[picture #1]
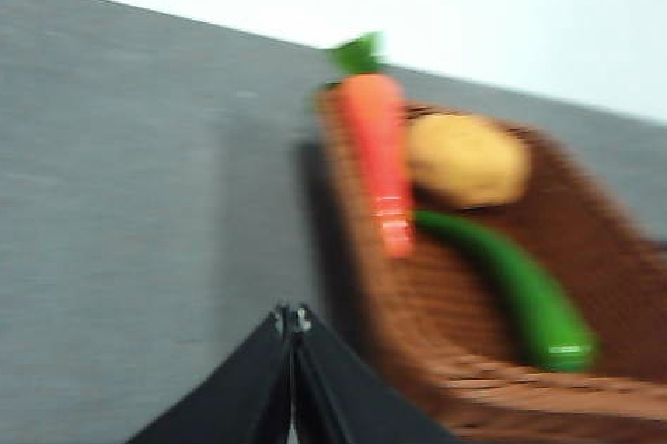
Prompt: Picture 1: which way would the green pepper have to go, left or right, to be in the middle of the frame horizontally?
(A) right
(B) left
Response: B

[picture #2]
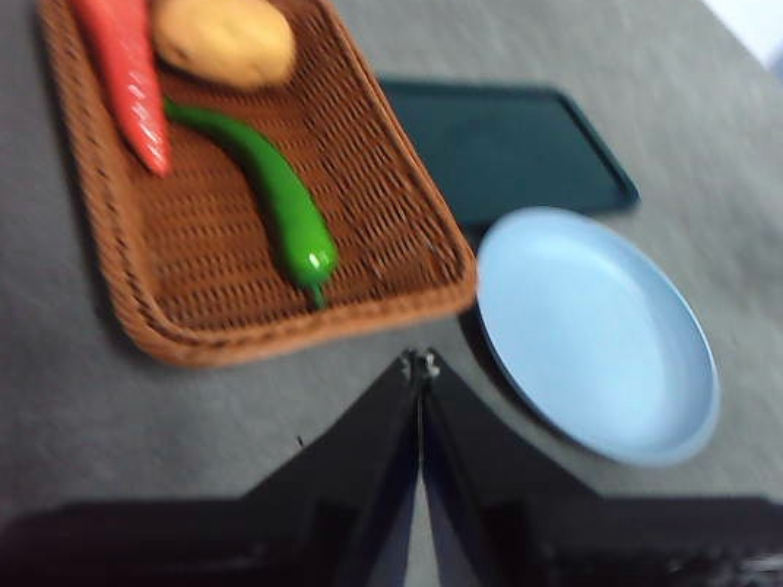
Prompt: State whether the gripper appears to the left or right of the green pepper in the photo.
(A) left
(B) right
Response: B

